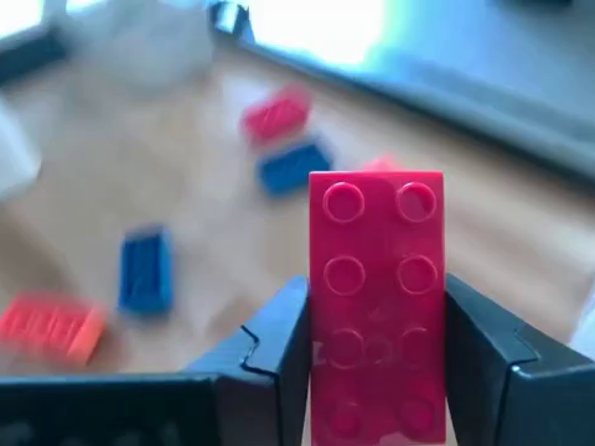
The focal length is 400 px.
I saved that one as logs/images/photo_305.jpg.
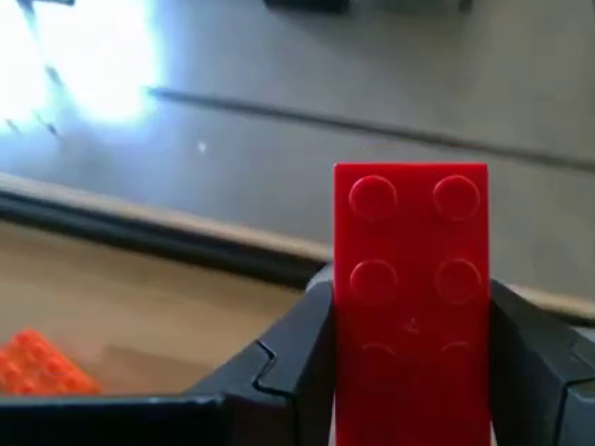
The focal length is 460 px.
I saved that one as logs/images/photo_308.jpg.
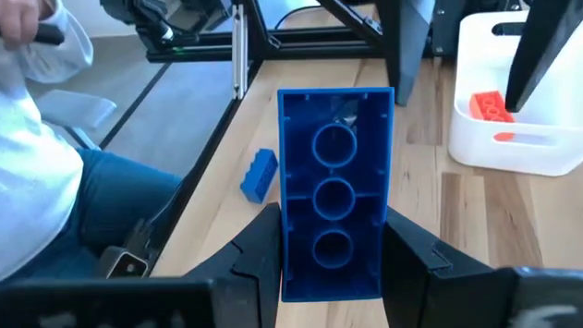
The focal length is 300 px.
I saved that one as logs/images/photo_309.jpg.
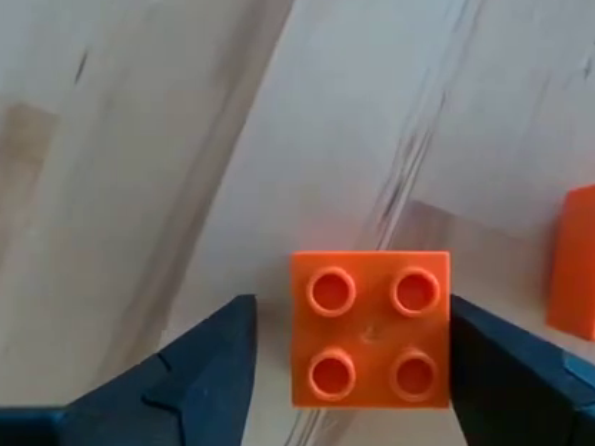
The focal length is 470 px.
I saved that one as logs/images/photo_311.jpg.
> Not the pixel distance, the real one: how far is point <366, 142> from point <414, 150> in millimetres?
Measured in 3D, the distance from point <366, 142> to point <414, 150> is 12 millimetres.
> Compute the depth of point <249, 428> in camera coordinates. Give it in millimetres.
Point <249, 428> sits 112 millimetres from the camera.
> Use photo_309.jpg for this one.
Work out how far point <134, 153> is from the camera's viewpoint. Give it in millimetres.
From the lens, point <134, 153> is about 1772 millimetres away.
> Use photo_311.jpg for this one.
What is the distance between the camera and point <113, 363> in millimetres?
Point <113, 363> lies at roughly 114 millimetres from the camera.
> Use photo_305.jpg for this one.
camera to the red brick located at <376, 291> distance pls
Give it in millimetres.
The estimated depth of the red brick located at <376, 291> from the camera is 87 millimetres.
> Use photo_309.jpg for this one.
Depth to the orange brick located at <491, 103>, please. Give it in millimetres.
Measured from the camera, the orange brick located at <491, 103> is 365 millimetres away.
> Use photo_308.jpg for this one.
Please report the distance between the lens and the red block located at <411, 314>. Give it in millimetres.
The camera sees the red block located at <411, 314> at a depth of 85 millimetres.
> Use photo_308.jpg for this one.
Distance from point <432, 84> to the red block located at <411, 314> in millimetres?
Straight-line distance, the red block located at <411, 314> to point <432, 84>: 2194 millimetres.
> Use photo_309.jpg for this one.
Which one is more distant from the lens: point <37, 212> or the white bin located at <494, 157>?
Checking point <37, 212> against the white bin located at <494, 157>, the farther from the camera turns out to be point <37, 212>.
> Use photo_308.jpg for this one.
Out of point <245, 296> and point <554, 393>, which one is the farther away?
Checking point <245, 296> against point <554, 393>, the farther from the camera turns out to be point <245, 296>.
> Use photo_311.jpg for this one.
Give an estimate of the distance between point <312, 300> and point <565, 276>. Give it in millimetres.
In the real scene, point <312, 300> and point <565, 276> are separated by 58 millimetres, point to point.
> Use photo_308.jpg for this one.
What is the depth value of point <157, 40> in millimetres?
Point <157, 40> sits 2511 millimetres from the camera.
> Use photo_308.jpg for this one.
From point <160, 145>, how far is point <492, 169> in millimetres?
Point <492, 169> lies at a distance from point <160, 145> of about 1298 millimetres.
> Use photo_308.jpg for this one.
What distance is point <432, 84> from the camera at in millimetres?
Looking through the camera, point <432, 84> is about 2084 millimetres away.
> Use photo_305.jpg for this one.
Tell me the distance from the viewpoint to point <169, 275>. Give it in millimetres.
The picture puts point <169, 275> at a depth of 307 millimetres.
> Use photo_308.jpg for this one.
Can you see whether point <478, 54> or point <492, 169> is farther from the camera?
Between point <478, 54> and point <492, 169>, the more distant from the lens is point <478, 54>.
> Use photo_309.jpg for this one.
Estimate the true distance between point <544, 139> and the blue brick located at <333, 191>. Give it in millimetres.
A straight line from point <544, 139> to the blue brick located at <333, 191> would be 295 millimetres long.
